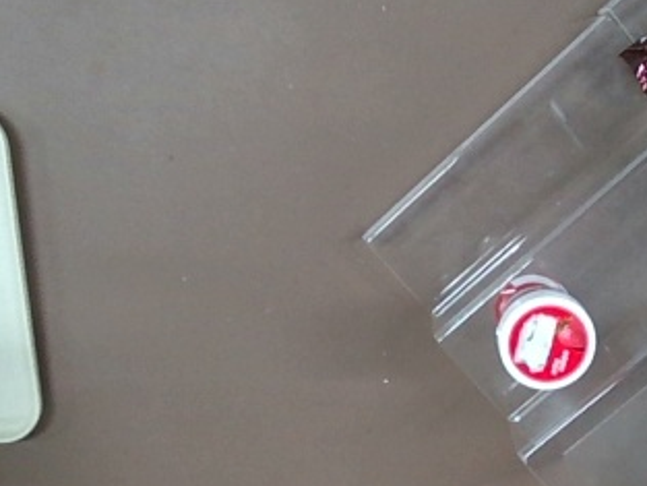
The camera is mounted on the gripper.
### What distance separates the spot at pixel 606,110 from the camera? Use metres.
0.565

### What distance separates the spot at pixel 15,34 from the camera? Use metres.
0.627

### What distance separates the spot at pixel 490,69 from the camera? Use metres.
0.578

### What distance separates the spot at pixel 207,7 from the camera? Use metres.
0.602

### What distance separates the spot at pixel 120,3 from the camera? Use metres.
0.612

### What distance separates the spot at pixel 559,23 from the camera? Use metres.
0.567

